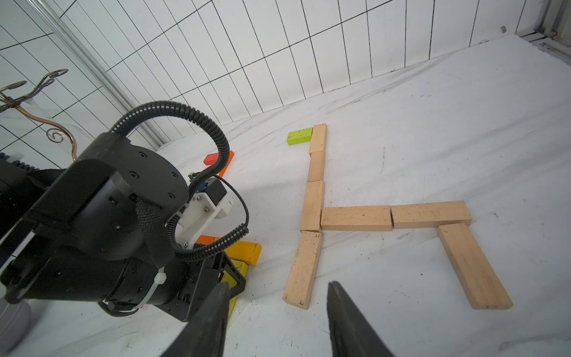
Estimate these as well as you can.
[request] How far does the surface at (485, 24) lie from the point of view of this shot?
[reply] 17.1 inches.
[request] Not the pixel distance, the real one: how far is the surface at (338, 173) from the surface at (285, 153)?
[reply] 5.7 inches.
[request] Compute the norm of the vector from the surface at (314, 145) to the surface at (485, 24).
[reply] 17.9 inches.
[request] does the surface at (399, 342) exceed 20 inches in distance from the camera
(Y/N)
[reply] N.
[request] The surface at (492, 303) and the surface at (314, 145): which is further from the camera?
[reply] The surface at (314, 145).
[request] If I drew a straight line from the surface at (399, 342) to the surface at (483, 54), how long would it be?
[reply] 21.0 inches.
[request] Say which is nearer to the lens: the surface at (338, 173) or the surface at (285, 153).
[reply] The surface at (338, 173).
